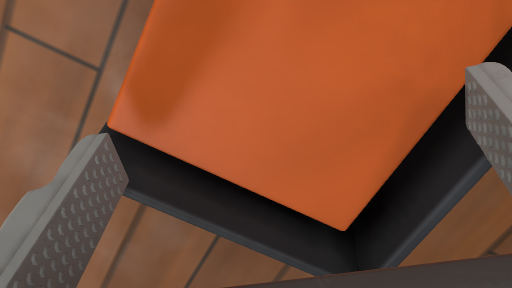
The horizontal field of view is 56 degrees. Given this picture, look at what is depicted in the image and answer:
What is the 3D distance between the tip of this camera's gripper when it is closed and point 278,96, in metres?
0.018

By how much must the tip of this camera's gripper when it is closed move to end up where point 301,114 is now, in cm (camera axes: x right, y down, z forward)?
(0.8, -0.6, 1.7)

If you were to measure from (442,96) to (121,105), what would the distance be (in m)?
0.112

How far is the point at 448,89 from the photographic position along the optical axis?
162 mm

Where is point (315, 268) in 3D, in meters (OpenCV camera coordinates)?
(0.024, 0.051, 0.195)

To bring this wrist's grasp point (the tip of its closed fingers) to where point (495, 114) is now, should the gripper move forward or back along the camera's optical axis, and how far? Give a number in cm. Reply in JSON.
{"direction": "back", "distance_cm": 3.6}

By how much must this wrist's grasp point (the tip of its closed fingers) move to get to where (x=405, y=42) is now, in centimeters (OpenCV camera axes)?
(4.0, -2.8, 0.2)

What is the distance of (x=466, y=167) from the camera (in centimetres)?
16.9

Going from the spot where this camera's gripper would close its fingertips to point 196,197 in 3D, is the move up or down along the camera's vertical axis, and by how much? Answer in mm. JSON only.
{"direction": "down", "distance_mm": 27}

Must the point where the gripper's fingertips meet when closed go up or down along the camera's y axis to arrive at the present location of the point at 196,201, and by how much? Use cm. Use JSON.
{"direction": "down", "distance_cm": 2.8}

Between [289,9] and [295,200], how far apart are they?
0.075 meters

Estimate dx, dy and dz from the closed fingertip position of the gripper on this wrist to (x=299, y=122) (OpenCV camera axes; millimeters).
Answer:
(7, -3, 19)

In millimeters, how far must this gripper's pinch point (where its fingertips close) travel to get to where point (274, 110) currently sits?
19

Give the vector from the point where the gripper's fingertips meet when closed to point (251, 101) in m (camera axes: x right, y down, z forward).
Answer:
(-0.010, -0.010, 0.016)

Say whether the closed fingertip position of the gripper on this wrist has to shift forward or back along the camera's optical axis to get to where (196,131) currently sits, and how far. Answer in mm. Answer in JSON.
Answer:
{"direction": "forward", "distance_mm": 24}

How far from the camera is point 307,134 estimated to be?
174mm

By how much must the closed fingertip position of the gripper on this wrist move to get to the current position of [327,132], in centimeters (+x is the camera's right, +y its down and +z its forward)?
(1.8, 0.1, 2.1)

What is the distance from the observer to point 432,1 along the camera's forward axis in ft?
0.483

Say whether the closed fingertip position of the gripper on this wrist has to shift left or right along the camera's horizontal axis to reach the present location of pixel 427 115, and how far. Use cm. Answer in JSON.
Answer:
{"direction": "right", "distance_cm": 5.2}
